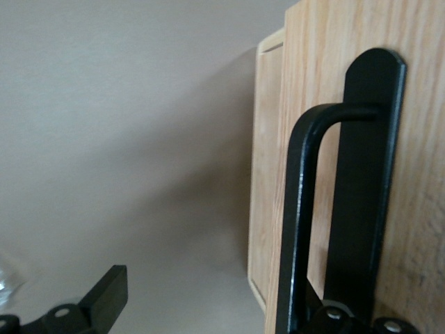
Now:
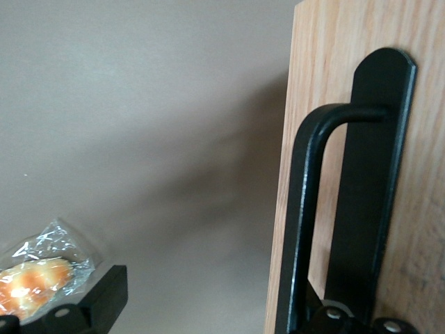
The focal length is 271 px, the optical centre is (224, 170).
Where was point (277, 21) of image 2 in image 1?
[196, 21]
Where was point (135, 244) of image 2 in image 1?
[59, 264]
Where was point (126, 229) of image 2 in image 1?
[46, 248]
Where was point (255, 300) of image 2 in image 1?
[202, 317]
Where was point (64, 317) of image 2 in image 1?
on the gripper
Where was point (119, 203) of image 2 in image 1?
[36, 221]
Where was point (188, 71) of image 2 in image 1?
[102, 77]
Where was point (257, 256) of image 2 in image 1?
[200, 270]
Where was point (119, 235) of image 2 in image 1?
[39, 256]
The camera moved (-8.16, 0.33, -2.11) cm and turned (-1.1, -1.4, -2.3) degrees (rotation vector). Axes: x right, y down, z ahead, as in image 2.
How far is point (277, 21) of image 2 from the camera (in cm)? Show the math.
Same point in image 1: (196, 21)
Lens distortion: small
With the camera's turn undone = (196, 21) rotated by (1.1, 1.4, 2.3) degrees = (209, 14)
Parallax in x = 209 - 277 = -68 px
Pixels from centre = 209 - 224 = -15 px
Depth = (focal length * move right - pixels from centre * move ahead) / parallax = (271 * (-8.16) - (-15) * (-2.11)) / (-68) = (-2211.36 - 31.65) / (-68) = -2243.01 / (-68) = 33.0 cm
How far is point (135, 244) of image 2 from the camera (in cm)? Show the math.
Same point in image 1: (59, 264)
Lens distortion: small
With the camera's turn undone = (59, 264) rotated by (1.1, 1.4, 2.3) degrees = (65, 250)
Parallax in x = 65 - 135 = -70 px
Pixels from centre = 65 - 224 = -159 px
Depth = (focal length * move right - pixels from centre * move ahead) / parallax = (271 * (-8.16) - (-159) * (-2.11)) / (-70) = (-2211.36 - 335.49) / (-70) = -2546.85 / (-70) = 36.4 cm
